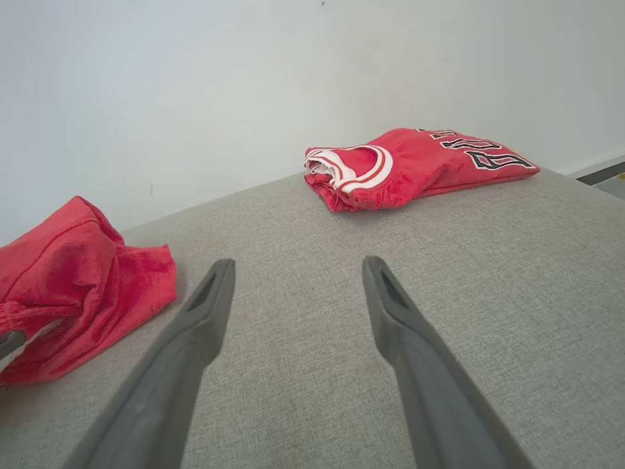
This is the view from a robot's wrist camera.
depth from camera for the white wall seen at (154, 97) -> 519mm
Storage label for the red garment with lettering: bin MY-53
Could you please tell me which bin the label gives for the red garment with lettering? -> The label gives bin MY-53.
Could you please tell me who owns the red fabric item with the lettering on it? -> I can't tell from the photo.
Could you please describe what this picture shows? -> Two red cloth items lie on a grey textured surface in front of a pale wall, with two dark gripper fingers in the foreground.
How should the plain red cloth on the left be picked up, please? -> Gently pinch a raised fold and lift.
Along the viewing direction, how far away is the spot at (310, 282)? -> 241mm
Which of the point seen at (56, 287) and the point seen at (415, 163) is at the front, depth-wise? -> the point seen at (56, 287)
